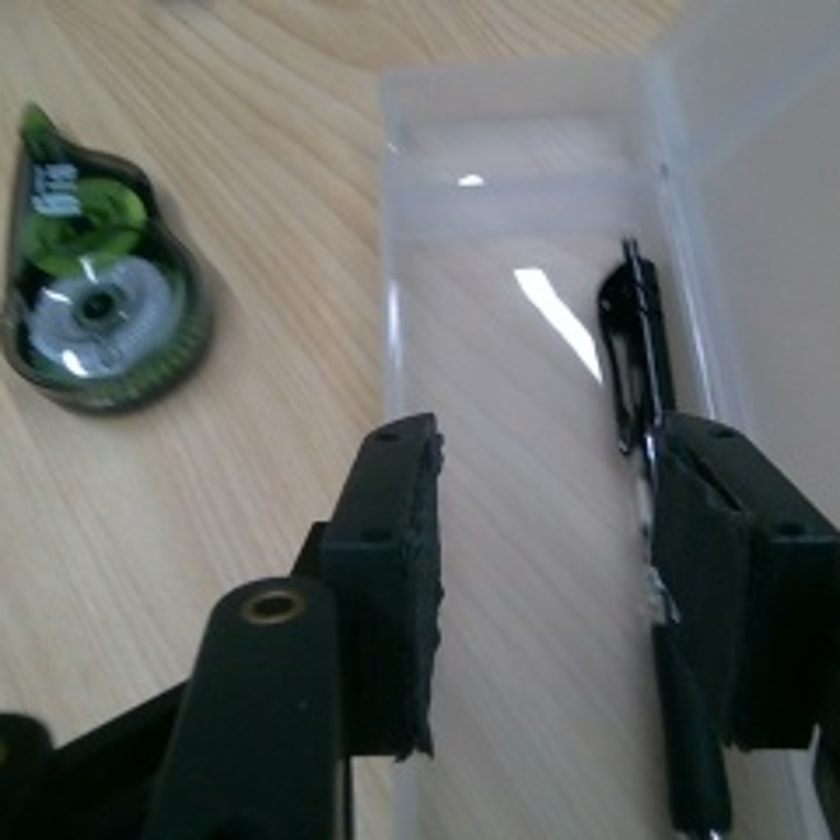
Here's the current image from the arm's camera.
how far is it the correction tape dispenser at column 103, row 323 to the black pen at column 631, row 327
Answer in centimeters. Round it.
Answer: About 13 cm
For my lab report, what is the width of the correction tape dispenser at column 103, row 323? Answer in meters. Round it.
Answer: About 0.05 m
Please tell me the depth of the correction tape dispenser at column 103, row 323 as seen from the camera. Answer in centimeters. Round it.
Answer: About 18 cm
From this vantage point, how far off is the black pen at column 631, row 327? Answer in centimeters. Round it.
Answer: About 19 cm
